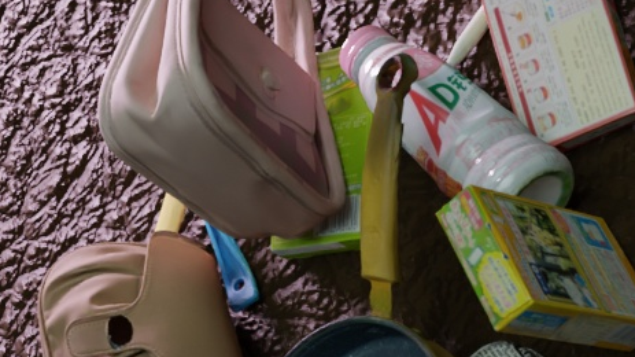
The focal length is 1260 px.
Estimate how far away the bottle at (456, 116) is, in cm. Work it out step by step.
Edge pixels: (351, 31), (565, 206)
Actual span ~ 18.5 cm
Apparent span = sqrt((565 - 351)**2 + (206 - 31)**2) = 276 px
Depth = focal length * actual span / apparent span = 1260 * 18.5 / 276 = 84.5 cm
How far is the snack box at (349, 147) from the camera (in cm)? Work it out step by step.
Edge pixels: (338, 49), (284, 257)
Actual span ~ 16.2 cm
Apparent span = sqrt((338 - 284)**2 + (257 - 49)**2) = 215 px
Depth = focal length * actual span / apparent span = 1260 * 16.2 / 215 = 94.9 cm
